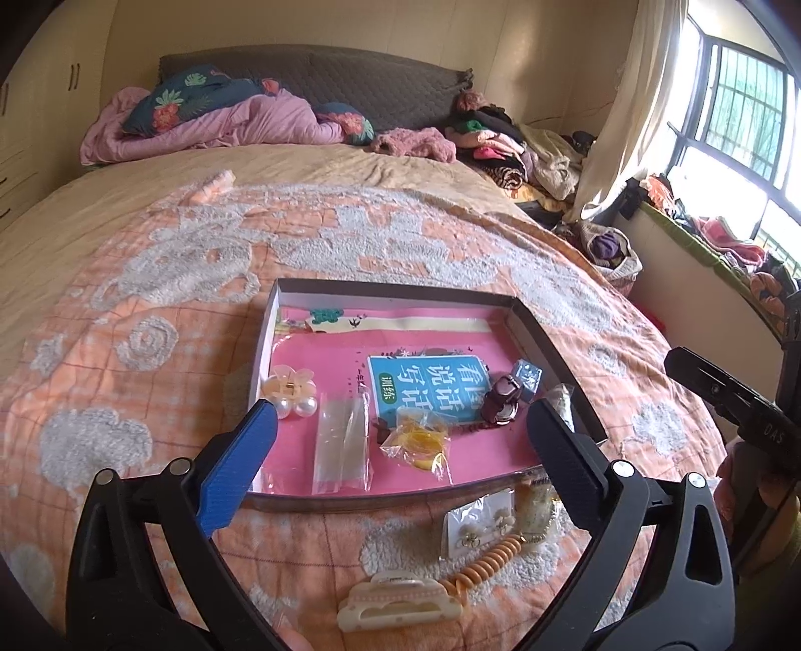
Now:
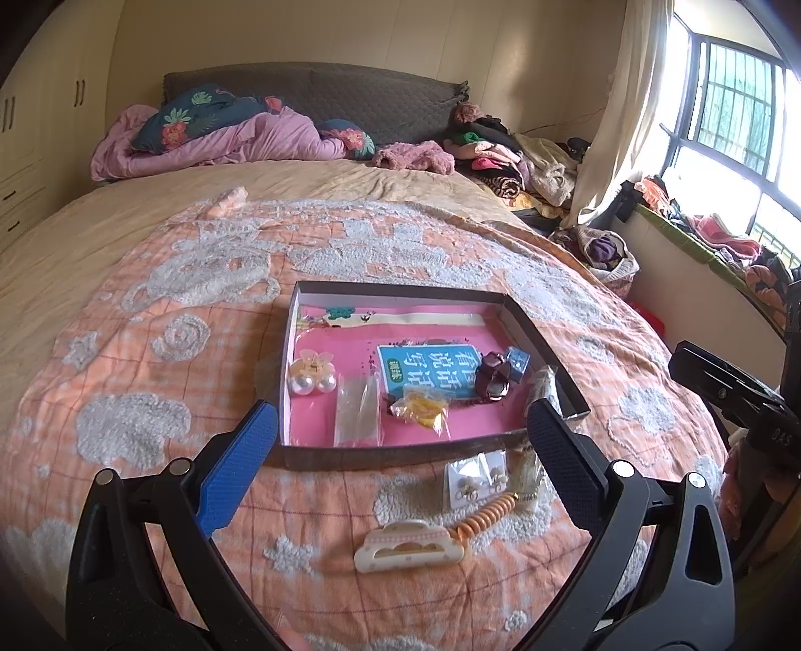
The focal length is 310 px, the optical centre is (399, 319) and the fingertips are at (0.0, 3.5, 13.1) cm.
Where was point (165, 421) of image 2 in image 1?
[126, 446]
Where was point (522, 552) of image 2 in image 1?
[526, 600]
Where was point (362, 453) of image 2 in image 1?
[345, 500]
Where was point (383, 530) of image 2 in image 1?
[370, 585]
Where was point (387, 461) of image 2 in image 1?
[375, 503]
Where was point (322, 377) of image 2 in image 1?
[299, 400]
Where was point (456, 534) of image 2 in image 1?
[454, 587]
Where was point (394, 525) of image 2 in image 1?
[383, 583]
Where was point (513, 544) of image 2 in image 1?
[517, 591]
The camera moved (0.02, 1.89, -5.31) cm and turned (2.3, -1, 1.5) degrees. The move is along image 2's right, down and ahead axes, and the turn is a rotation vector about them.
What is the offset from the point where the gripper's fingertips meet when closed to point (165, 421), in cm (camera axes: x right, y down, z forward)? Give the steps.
Match in image 1: (126, 446)
Lens distortion: too large to triangulate
Estimated depth ≈ 20.7 cm
Right of the camera ≈ -20.9 cm
Down from the camera ≈ 9.2 cm
From the fingertips = (right, down, depth) − fingertips = (-20.9, 9.2, 20.7) − (0.0, 3.5, 13.1) = (-20.9, 5.7, 7.6) cm
If I closed now, would that point be between the fingertips? no
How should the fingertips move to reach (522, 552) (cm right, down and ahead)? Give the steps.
Match in image 1: (526, 600)
Lens distortion: too large to triangulate
Estimated depth ≈ 18.3 cm
Right of the camera ≈ 10.0 cm
Down from the camera ≈ 18.9 cm
From the fingertips = (right, down, depth) − fingertips = (10.0, 18.9, 18.3) − (0.0, 3.5, 13.1) = (10.0, 15.4, 5.2) cm
If I closed now, would that point be between the fingertips? no
